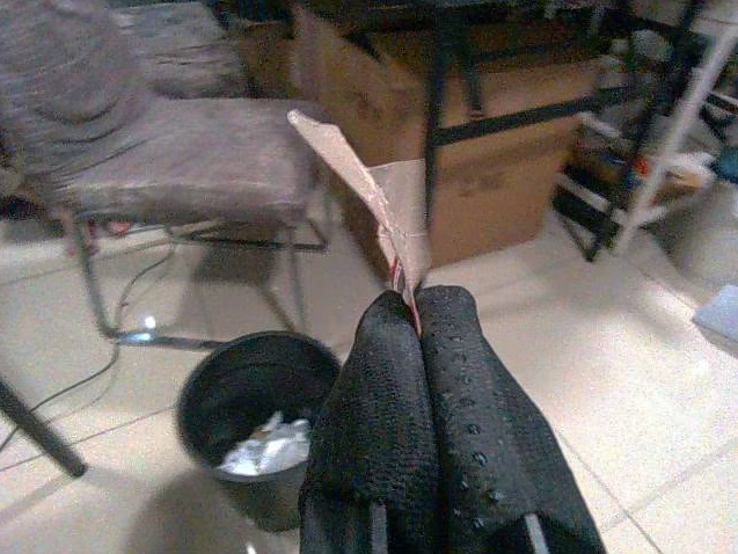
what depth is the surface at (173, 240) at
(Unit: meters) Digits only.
1.295
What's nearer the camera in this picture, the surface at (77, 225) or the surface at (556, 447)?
surface at (556, 447)
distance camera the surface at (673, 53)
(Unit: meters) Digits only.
0.921
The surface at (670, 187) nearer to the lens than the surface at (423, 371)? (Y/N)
N
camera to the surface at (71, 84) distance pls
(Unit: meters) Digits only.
0.815
